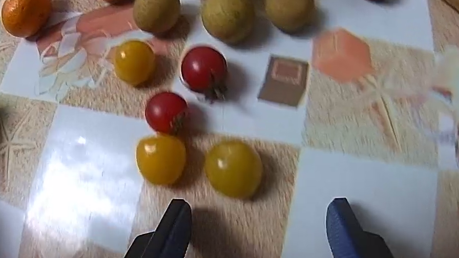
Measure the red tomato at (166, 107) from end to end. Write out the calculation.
Actual size: about 1.8 cm
Edges: (160, 132), (171, 91)
Size in the image = sqrt((171 - 160)^2 + (132 - 91)^2) = 42 px
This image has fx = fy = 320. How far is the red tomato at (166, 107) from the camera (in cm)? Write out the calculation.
Depth = focal length * actual size / size in the image = 320 * 1.8 / 42 = 13.7 cm
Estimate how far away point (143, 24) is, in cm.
14.6
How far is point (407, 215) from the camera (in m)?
0.123
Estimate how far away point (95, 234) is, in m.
0.127
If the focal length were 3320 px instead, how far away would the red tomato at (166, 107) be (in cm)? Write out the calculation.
Depth = focal length * actual size / size in the image = 3320 * 1.8 / 42 = 142.3 cm
